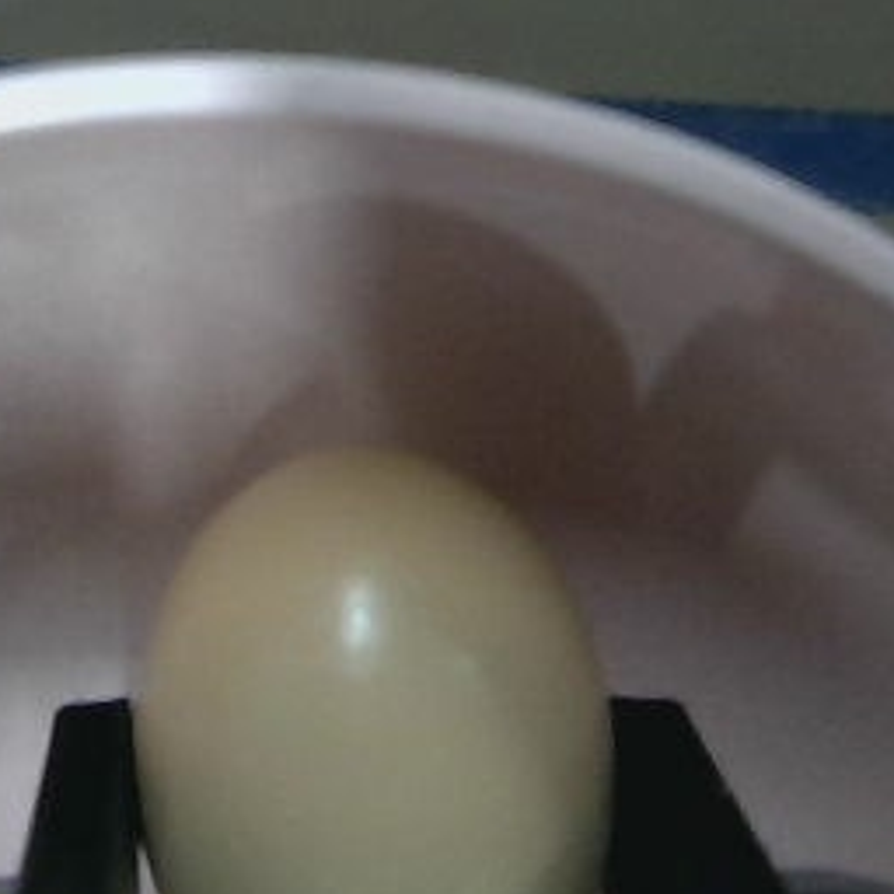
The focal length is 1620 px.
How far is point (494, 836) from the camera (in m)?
0.132
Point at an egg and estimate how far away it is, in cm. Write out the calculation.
Location: (375, 721)
Opposite edges: (137, 752), (609, 752)
Apparent size = 609 - 137 = 472 px
Physical size ≈ 4.1 cm
Distance = focal length · physical size / apparent size = 1620 · 4.1 / 472 = 14.1 cm
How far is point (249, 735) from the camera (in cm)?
13.5
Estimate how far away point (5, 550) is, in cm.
16.1
